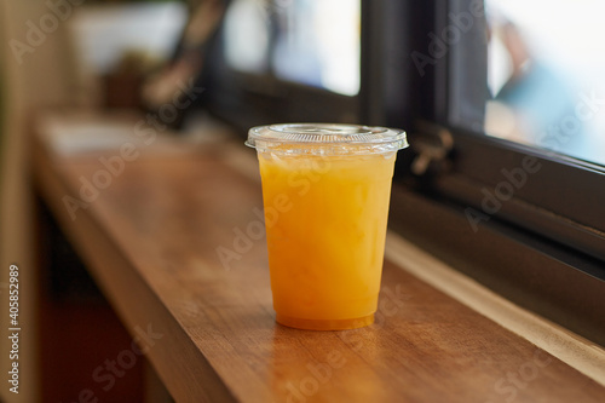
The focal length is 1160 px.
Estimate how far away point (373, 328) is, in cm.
73.8
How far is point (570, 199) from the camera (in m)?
0.795
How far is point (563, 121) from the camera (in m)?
0.812
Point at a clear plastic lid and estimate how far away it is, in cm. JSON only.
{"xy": [326, 139], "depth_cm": 70.4}
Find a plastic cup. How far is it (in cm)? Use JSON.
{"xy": [326, 218], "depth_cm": 70.7}
